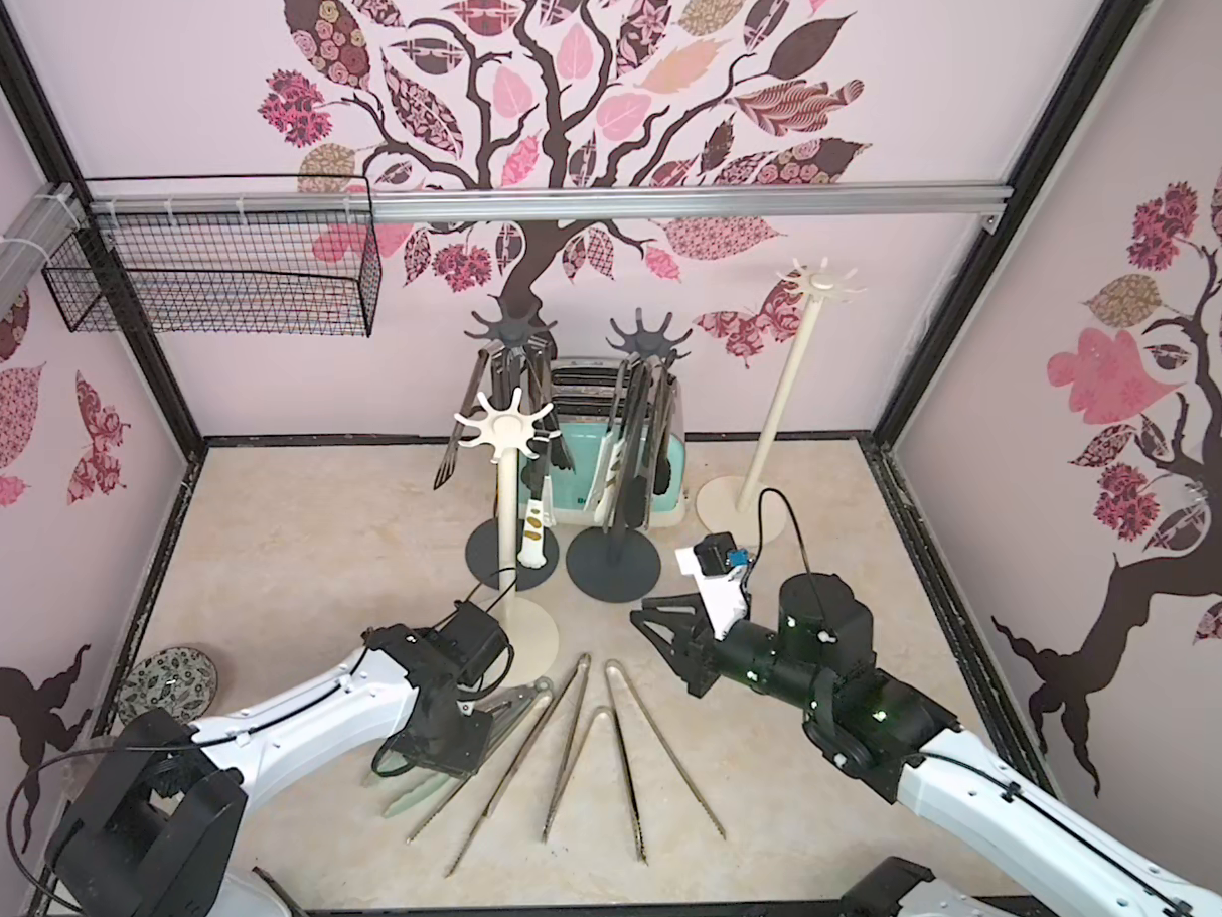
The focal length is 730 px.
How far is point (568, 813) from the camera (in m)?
0.86
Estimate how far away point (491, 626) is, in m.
0.71
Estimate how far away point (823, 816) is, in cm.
85.6
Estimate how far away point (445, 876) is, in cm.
80.6
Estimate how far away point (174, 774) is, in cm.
47.8
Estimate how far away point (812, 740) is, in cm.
59.0
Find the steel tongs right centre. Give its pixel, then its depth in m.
(611, 669), 0.966 m
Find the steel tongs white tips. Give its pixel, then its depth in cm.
(604, 490), 86.1 cm
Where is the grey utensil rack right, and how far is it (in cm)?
(621, 563), 107.1 cm
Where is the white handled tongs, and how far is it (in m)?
(542, 512), 0.736 m
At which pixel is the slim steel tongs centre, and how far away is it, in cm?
(569, 733), 89.5 cm
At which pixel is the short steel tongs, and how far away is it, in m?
(603, 712), 0.925 m
